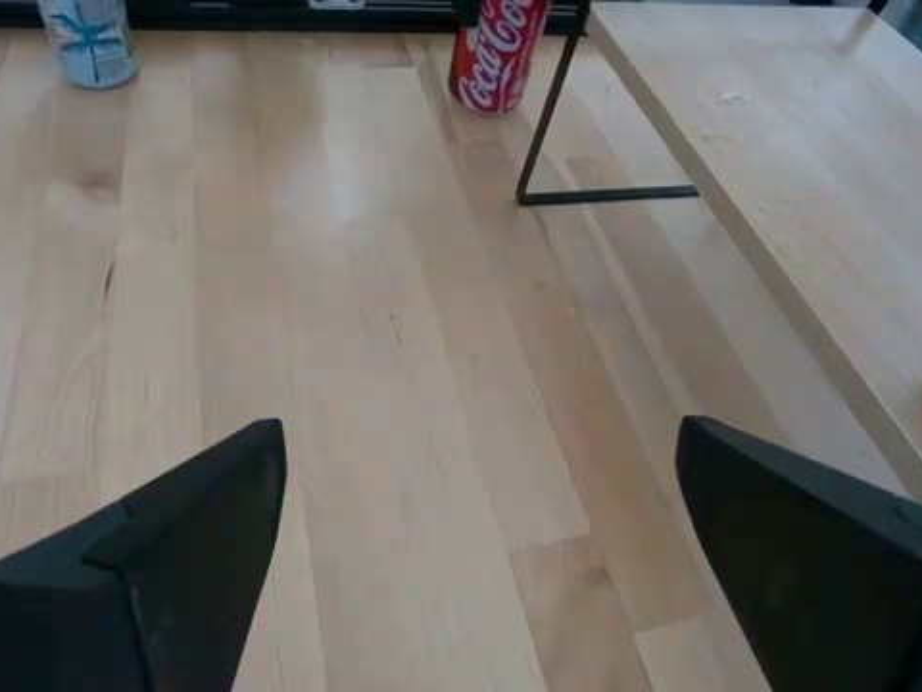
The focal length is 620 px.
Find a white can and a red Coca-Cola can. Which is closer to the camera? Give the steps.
White can: at (89, 37), depth ≈ 44.3 cm
Red Coca-Cola can: at (490, 60), depth ≈ 49.2 cm
Comparison: 44.3 < 49.2
Closer: white can
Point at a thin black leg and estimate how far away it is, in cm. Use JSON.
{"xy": [671, 191], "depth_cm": 48.7}
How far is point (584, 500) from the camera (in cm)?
32.3
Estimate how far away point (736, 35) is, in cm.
34.3
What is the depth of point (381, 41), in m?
0.567
